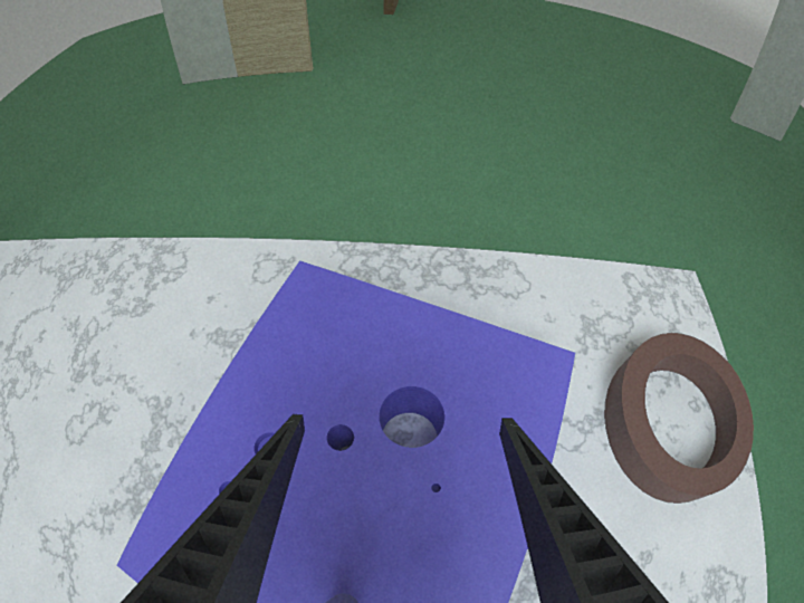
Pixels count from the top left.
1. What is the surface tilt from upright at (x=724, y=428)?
0 deg.
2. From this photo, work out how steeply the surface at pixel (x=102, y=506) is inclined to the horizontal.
0 deg.
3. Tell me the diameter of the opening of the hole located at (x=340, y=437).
0.5 inches.
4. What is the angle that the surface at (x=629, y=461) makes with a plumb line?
0 deg.
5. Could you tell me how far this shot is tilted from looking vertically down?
35 deg.
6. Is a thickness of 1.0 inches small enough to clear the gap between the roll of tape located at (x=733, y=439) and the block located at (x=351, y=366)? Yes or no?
Yes.
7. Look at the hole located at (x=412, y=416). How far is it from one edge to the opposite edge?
1.2 inches.
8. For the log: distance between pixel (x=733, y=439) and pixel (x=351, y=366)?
9.4 inches.
